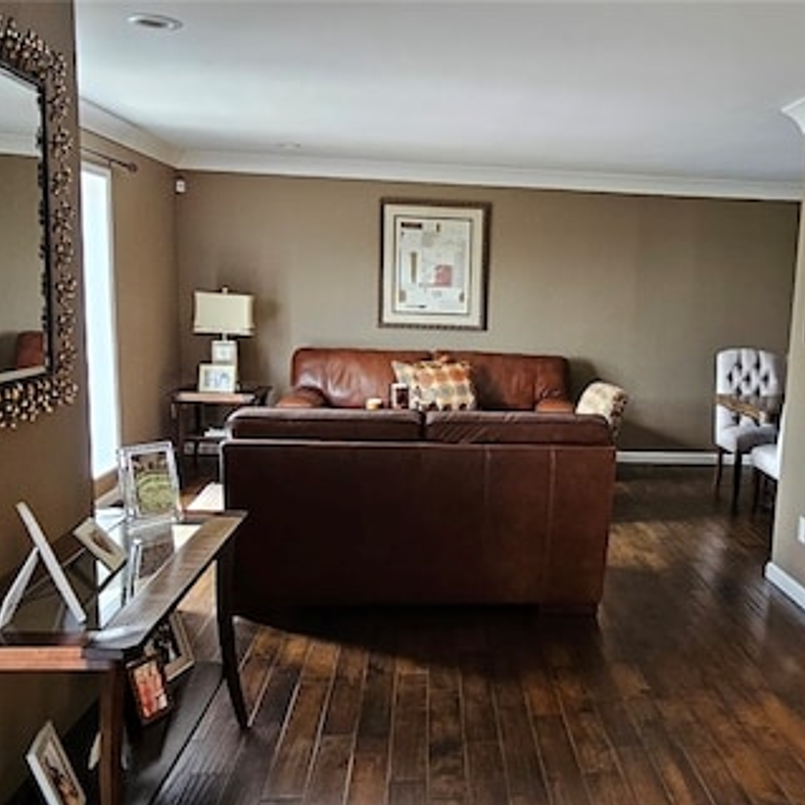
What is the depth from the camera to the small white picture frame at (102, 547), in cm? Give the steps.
Opposite edges: (79, 524), (124, 565)
Real size parallel to the image plane ≈ 14.7 cm
Size in the image = √((124 - 79)² + (565 - 524)²) = 61 px
Focal length ≈ 950 px
Distance = focal length × real size / size in the image = 950 × 14.7 / 61 = 228.9 cm
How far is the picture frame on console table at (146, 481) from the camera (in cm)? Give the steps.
Opposite edges: (151, 442), (151, 520)
Real size parallel to the image plane ≈ 22.0 cm
Size in the image = 520 - 442 = 78 px
Distance = focal length × real size / size in the image = 950 × 22.0 / 78 = 267.9 cm
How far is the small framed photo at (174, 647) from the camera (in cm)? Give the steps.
Opposite edges: (164, 621), (183, 674)
Real size parallel to the image plane ≈ 17.9 cm
Size in the image = √((183 - 164)² + (674 - 621)²) = 56 px
Distance = focal length × real size / size in the image = 950 × 17.9 / 56 = 303.7 cm
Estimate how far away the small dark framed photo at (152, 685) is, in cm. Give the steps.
Opposite edges: (142, 658), (157, 718)
Real size parallel to the image plane ≈ 17.8 cm
Size in the image = √((157 - 142)² + (718 - 658)²) = 62 px
Distance = focal length × real size / size in the image = 950 × 17.8 / 62 = 272.7 cm
